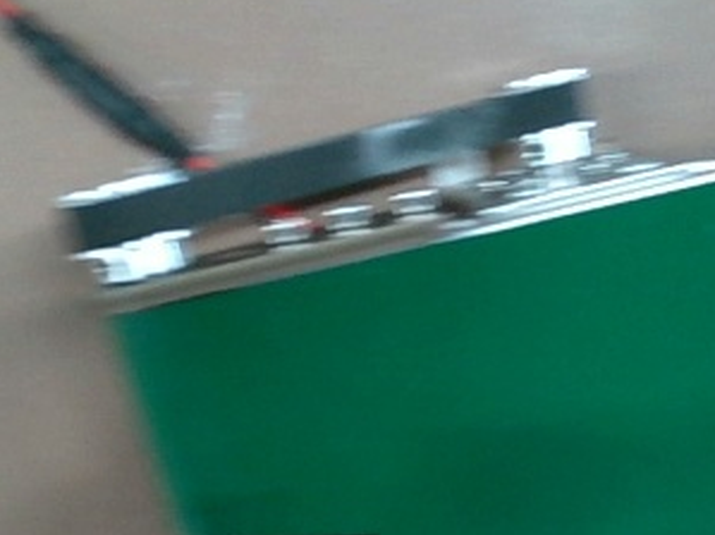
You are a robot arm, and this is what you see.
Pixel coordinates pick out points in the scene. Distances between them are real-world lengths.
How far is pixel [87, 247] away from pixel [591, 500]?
roughly 12.7 cm
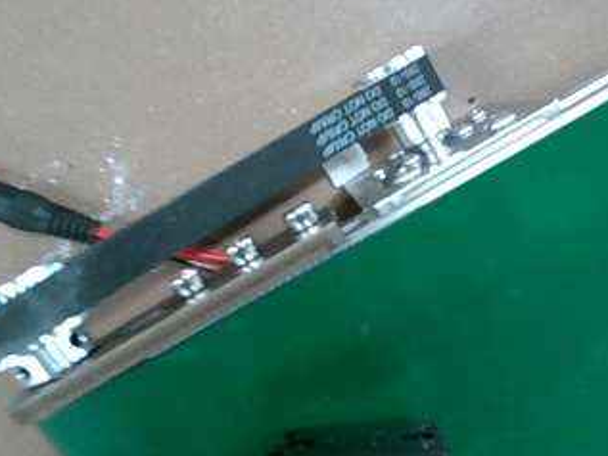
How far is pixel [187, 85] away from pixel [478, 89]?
roughly 8.5 cm
